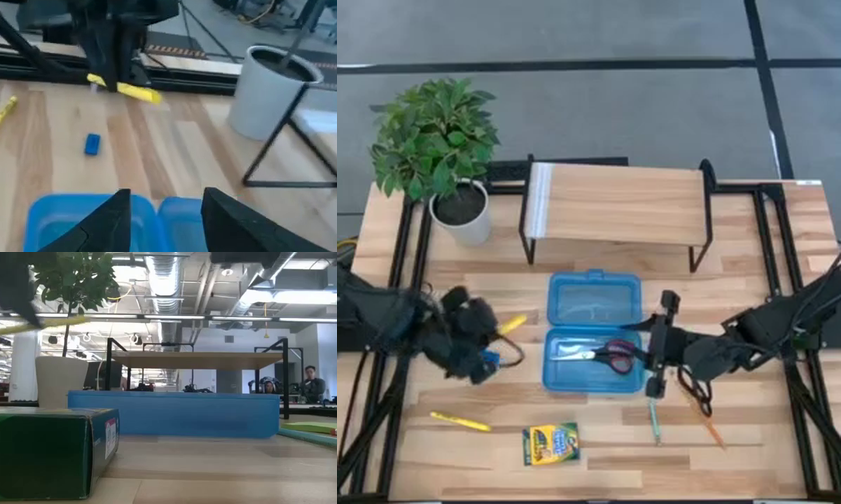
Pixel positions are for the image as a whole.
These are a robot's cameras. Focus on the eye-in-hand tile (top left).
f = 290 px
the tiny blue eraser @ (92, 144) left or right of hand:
left
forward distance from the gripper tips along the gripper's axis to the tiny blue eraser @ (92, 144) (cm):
33
